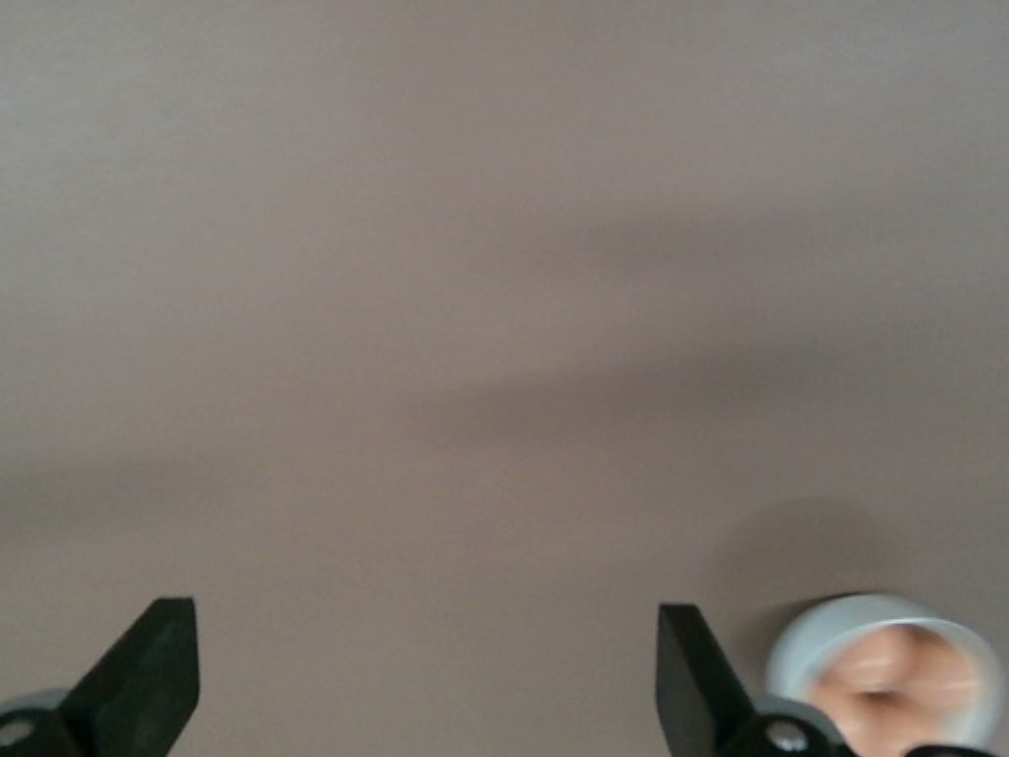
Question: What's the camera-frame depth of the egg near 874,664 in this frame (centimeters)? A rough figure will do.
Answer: 43

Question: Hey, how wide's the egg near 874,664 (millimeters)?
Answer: 33

